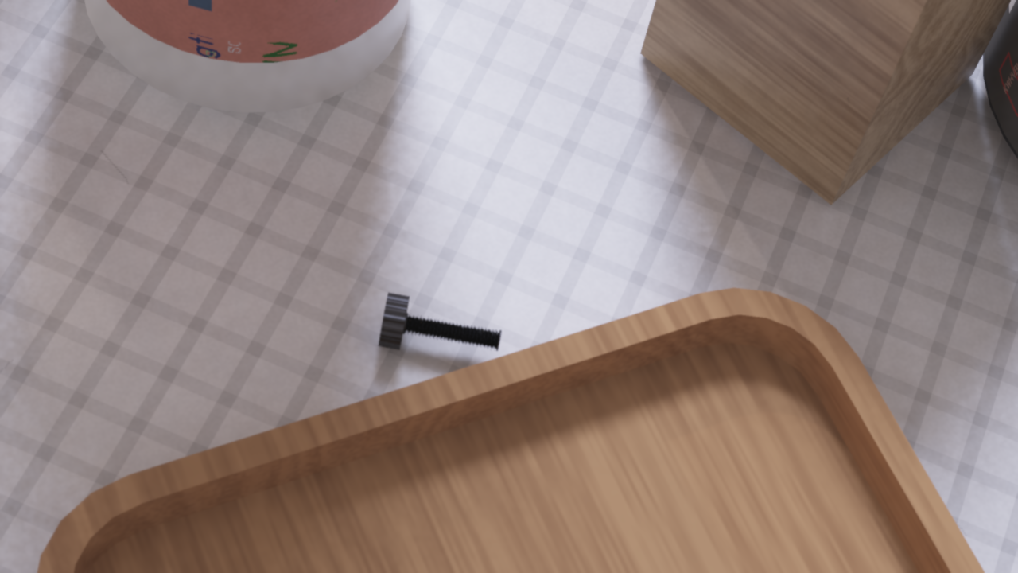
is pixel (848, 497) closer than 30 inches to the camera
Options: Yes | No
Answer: Yes
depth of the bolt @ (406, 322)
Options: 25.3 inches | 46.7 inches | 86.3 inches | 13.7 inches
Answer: 13.7 inches
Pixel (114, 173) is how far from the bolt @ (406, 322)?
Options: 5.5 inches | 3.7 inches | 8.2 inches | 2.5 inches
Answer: 2.5 inches
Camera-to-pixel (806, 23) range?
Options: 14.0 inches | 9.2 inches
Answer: 14.0 inches
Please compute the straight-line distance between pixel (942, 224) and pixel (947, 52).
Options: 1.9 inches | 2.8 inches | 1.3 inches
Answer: 1.3 inches
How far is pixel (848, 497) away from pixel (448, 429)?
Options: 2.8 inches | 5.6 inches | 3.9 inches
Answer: 2.8 inches
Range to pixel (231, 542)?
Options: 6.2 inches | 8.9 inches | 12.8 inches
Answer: 12.8 inches
